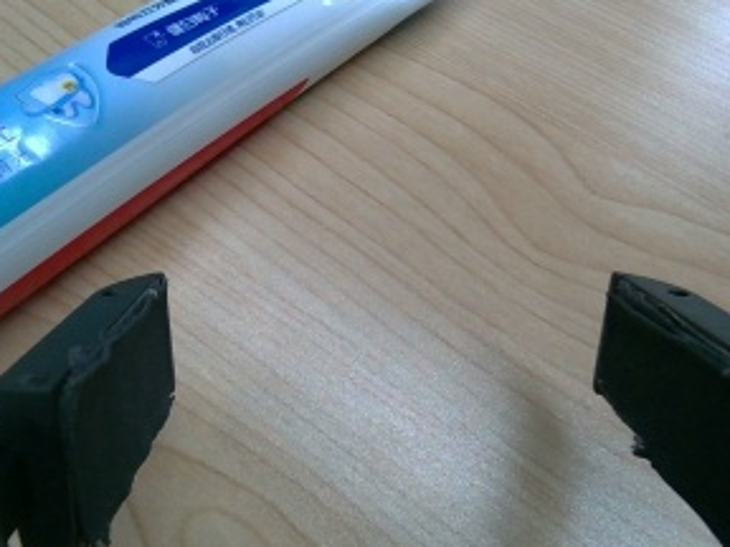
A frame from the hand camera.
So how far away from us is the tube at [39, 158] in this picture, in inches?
about 4 inches
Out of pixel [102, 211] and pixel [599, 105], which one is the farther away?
pixel [599, 105]
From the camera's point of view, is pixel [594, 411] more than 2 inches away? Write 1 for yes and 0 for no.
1
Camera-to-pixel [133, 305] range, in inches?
about 3 inches
